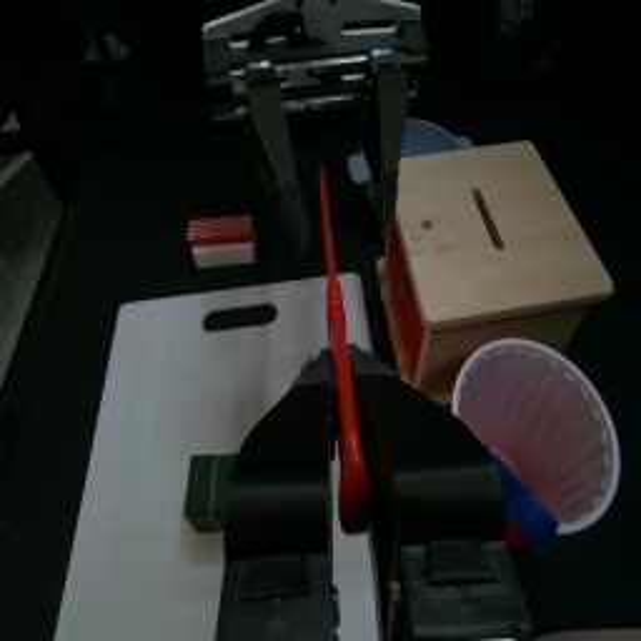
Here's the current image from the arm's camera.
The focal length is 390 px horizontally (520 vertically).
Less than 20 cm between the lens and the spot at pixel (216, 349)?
Nope.
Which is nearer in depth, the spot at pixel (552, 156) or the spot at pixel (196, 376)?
The spot at pixel (196, 376).
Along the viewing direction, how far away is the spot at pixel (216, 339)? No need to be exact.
Approximately 41 cm.
